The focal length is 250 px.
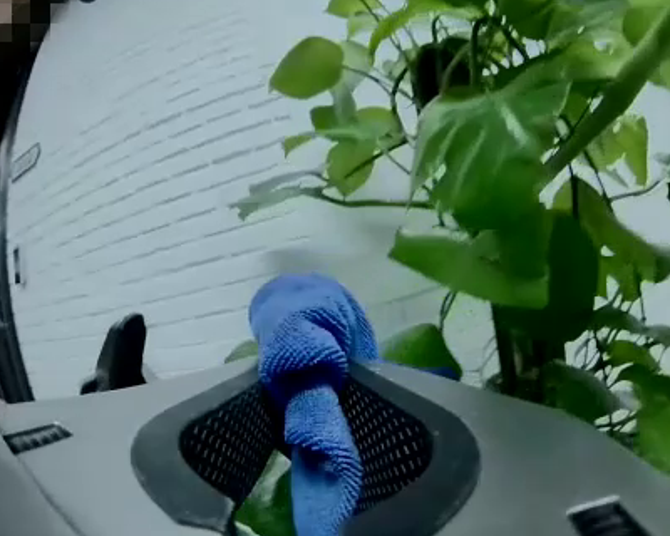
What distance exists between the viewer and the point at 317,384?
8.9cm

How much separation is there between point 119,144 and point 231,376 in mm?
947

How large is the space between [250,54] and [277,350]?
882 millimetres

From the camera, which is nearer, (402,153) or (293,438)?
(293,438)

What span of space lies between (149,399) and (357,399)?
0.227 ft

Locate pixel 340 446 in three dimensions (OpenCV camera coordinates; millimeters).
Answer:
(3, 56, 73)

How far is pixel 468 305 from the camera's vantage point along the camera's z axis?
59.4 centimetres

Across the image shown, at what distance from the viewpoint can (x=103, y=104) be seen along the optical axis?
591 mm

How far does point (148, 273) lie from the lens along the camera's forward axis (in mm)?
616

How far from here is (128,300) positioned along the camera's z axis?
2.031ft

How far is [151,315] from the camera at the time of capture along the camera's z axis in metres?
0.62

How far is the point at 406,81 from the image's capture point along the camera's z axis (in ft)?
1.00

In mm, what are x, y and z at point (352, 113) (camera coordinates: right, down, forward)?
(33, -254, 372)

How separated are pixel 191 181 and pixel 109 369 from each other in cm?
60.1

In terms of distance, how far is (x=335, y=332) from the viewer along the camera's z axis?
0.328ft

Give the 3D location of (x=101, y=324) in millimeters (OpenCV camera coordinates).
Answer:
(-733, 207, 623)

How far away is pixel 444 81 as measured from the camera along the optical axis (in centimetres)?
24.0

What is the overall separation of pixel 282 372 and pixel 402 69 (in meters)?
0.41

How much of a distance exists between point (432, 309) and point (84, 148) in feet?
4.11

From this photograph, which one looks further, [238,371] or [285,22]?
[285,22]
